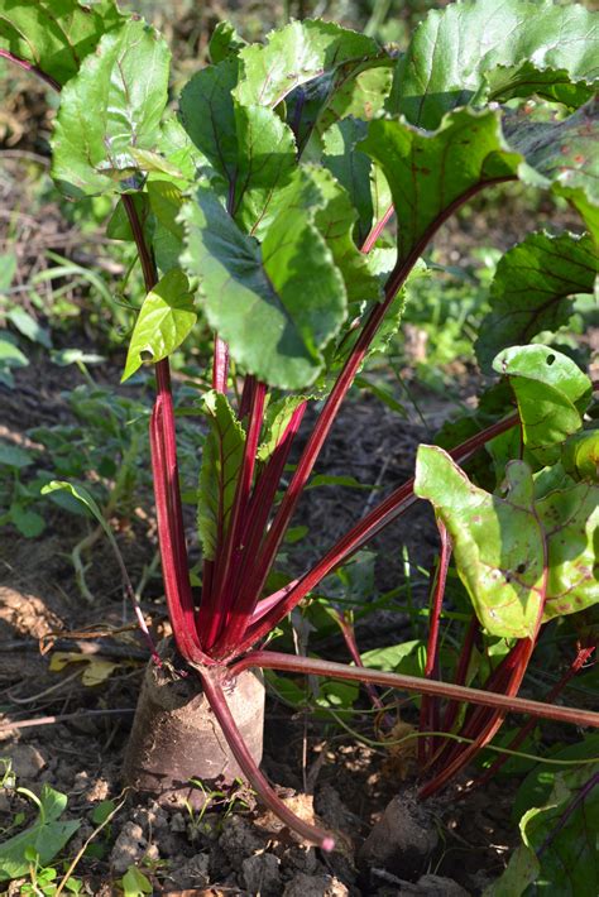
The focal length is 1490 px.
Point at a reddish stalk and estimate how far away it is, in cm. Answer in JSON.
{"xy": [168, 481], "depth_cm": 75.3}
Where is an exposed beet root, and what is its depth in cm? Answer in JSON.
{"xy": [187, 733], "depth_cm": 75.6}
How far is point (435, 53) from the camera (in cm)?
71.6
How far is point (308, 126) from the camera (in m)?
0.78
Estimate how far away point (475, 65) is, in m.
0.72
